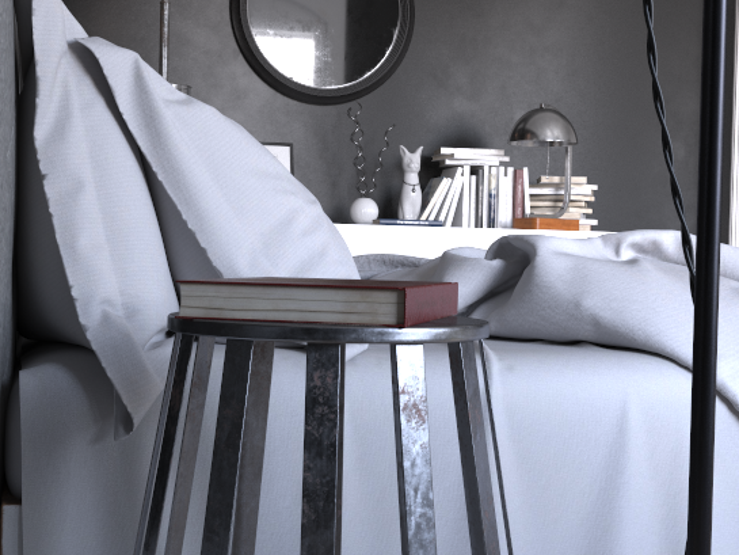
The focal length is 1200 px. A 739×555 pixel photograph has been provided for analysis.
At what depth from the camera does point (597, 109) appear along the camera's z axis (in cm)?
631

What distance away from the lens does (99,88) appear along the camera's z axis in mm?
2013

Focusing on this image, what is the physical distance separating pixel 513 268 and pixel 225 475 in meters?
1.28

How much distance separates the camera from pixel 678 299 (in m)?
2.28

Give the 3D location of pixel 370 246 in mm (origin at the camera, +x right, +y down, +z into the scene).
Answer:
(5, -138, 5307)

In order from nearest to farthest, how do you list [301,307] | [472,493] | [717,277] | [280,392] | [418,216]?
[717,277]
[301,307]
[472,493]
[280,392]
[418,216]

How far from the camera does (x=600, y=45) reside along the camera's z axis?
6.31 m

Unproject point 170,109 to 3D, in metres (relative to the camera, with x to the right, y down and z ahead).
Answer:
(-0.34, -0.29, 2.05)

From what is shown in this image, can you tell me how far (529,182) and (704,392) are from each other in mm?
5610

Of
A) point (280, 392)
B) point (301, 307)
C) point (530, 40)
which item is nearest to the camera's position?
point (301, 307)

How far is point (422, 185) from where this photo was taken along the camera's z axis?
19.9ft

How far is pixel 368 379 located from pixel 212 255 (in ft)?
1.12

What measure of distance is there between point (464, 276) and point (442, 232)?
2918 mm

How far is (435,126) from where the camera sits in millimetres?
6069

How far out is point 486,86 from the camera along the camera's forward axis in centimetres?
614

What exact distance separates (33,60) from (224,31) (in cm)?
384

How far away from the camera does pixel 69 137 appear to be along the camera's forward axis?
1947 millimetres

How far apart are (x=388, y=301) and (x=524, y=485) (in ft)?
2.72

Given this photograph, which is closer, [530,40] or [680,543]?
[680,543]

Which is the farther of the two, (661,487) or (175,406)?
(661,487)

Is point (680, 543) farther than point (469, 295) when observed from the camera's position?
No

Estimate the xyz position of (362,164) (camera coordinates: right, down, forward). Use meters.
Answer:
(-0.03, -0.53, 5.66)

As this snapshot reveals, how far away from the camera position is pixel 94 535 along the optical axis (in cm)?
186
